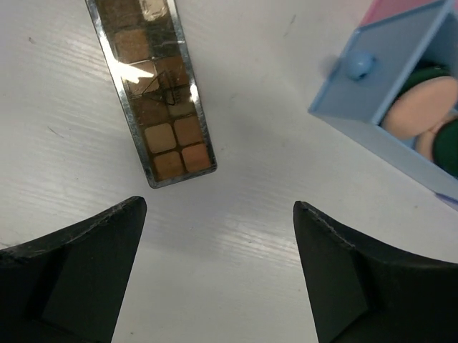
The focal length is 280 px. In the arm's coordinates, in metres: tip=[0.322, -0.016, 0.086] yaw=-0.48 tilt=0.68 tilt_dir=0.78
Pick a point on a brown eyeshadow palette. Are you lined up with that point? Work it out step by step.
Brown eyeshadow palette: at (139, 31)
Where the gripper would land if it went straight down: (199, 174)
Offset right in the picture ≈ -0.038 m
Offset up in the picture ≈ 0.097 m
Picture right, in the arm's axes = (cos(yaw), sin(yaw)) = (cos(-0.48), sin(-0.48)) = (0.887, -0.462)
Picture up, in the arm's axes = (-sin(yaw), cos(yaw)) = (0.462, 0.887)
Move = offset right · picture right + offset up · picture up = -0.038 · (0.887, -0.462) + 0.097 · (0.462, 0.887) = (0.011, 0.104) m
Goal = tip + move = (0.322, -0.016) + (0.011, 0.104) = (0.333, 0.088) m
Length of the move = √(0.011² + 0.104²) = 0.105 m
Lined up (within 0.02 m)? 0.105 ≥ 0.02, so no
